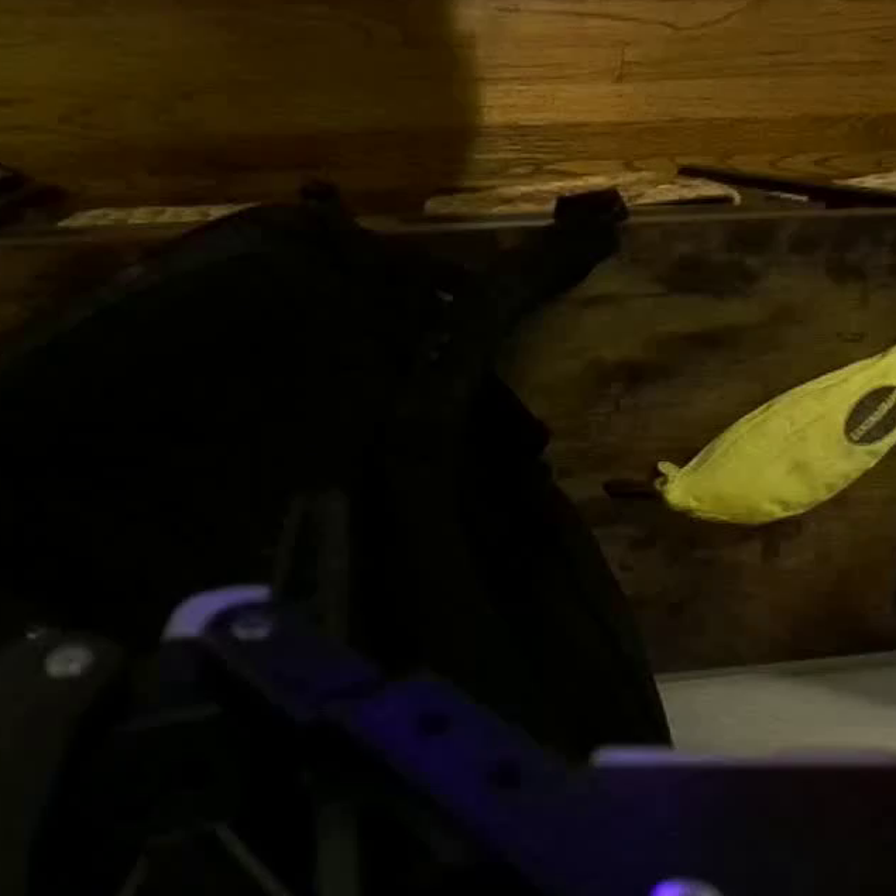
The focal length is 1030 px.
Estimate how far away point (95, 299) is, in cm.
60.0
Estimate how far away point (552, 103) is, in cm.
143.3
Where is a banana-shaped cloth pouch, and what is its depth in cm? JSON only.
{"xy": [809, 442], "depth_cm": 71.1}
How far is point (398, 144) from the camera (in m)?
1.42
